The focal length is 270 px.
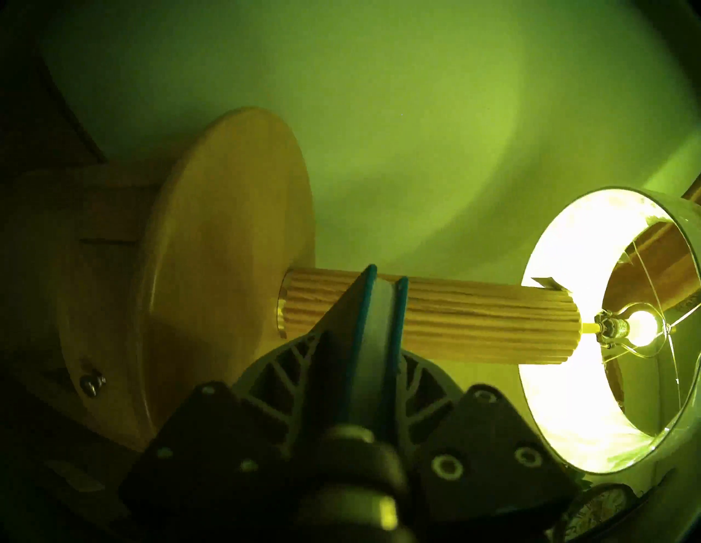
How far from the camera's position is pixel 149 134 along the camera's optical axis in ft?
1.747

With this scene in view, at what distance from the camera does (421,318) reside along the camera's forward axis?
13.53 inches

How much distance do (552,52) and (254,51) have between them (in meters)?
0.468

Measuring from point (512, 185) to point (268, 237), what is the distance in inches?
22.22

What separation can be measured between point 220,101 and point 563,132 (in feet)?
2.146

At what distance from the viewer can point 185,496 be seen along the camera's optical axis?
44mm

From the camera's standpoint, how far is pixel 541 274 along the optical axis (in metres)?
0.541

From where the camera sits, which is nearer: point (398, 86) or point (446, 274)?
point (398, 86)

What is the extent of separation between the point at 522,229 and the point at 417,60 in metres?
0.559

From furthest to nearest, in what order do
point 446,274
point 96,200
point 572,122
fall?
1. point 446,274
2. point 572,122
3. point 96,200

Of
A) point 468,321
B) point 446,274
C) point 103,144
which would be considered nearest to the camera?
point 468,321

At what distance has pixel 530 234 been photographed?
72.7 cm

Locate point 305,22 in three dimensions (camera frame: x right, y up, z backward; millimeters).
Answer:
(-63, 365, -334)

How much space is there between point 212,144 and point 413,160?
0.459m

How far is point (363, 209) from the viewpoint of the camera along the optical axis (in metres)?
0.721

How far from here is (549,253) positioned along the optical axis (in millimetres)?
525

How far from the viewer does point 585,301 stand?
0.563m

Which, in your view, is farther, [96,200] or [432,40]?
[432,40]

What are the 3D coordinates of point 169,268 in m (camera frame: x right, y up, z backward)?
(-0.110, 0.001, -0.153)

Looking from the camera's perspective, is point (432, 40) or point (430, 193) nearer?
point (432, 40)

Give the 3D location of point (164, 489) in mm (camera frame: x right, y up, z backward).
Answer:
(-39, -47, -44)

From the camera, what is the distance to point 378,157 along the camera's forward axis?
55.7cm

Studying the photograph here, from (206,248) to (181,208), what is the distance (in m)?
0.039
